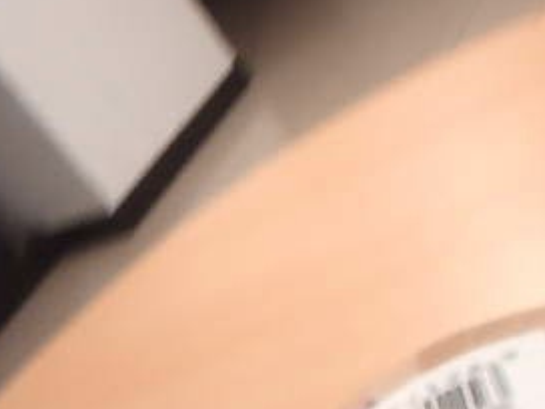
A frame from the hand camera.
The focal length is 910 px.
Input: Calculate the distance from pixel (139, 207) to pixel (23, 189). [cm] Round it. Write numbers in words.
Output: Forty-two centimetres
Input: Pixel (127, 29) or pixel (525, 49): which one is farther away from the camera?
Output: Pixel (127, 29)
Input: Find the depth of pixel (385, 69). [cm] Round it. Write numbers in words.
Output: Two hundred eighty-nine centimetres
